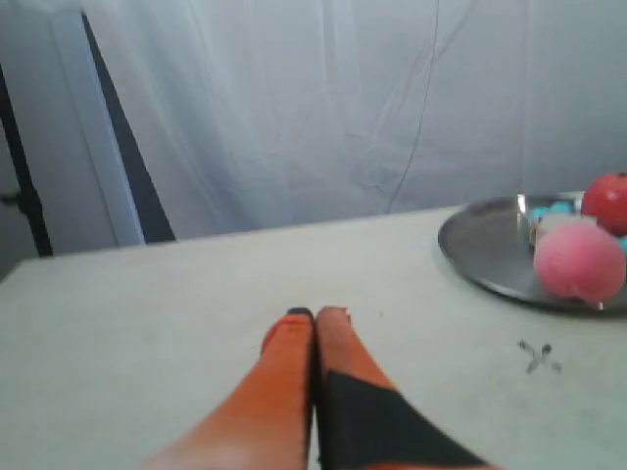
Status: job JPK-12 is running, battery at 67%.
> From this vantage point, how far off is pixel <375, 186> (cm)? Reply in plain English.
About 85.4cm from the camera.
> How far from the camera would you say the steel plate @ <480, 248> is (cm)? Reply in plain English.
Looks like 59.4cm.
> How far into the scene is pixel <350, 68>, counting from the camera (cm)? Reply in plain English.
Somewhere near 78.4cm.
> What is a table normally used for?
It is used to hold things on a flat, raised surface.
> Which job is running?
The running job is JPK-12.
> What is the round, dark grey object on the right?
A metal plate or tray.
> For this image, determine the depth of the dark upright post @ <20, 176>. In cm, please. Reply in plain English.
80.2cm.
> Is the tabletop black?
No, the tabletop is a pale, whitish colour.
